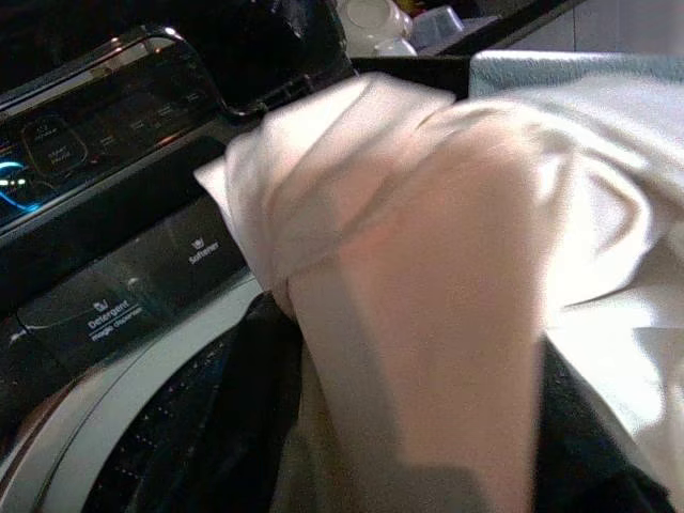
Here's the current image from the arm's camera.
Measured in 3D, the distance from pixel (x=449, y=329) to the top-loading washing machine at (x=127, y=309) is 28.9 cm.
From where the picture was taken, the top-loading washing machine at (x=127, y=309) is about 29.8 cm away.
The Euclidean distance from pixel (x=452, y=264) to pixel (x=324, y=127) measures 6.2 cm.
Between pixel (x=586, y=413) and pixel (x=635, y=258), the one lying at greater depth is pixel (x=635, y=258).
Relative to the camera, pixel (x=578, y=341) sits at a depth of 8.7 cm.
